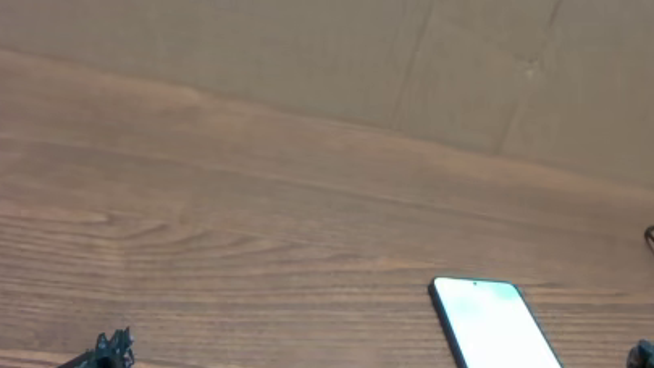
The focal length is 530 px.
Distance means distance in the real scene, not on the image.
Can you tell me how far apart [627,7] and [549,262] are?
335 millimetres

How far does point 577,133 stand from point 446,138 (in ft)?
0.576

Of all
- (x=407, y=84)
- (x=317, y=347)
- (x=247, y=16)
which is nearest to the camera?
(x=317, y=347)

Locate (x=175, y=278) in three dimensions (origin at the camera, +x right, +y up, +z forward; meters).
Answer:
(-0.095, -0.060, 0.346)

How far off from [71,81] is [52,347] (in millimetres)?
337

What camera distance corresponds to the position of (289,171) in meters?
0.494

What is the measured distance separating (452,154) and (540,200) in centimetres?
11.6

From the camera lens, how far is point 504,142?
0.655 meters

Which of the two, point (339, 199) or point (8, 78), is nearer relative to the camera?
point (339, 199)

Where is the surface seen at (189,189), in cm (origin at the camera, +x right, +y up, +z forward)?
(-10.8, -0.5, 43.5)

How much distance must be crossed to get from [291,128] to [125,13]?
0.205 meters

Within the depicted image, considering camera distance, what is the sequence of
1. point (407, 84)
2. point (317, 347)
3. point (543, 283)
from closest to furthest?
1. point (317, 347)
2. point (543, 283)
3. point (407, 84)

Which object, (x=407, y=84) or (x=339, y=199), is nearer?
(x=339, y=199)

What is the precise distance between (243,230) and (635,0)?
51.9 cm

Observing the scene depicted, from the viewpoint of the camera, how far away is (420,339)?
347mm

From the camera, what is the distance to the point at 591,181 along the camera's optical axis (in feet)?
2.156

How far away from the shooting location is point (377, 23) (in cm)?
58.0

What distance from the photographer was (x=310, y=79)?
1.997 feet

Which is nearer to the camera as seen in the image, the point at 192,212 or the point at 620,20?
the point at 192,212

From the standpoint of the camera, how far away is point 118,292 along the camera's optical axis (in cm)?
32.6

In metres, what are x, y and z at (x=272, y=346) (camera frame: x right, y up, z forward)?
(-0.032, -0.096, 0.316)

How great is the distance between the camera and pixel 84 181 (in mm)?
412

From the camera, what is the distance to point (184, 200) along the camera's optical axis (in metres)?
0.420
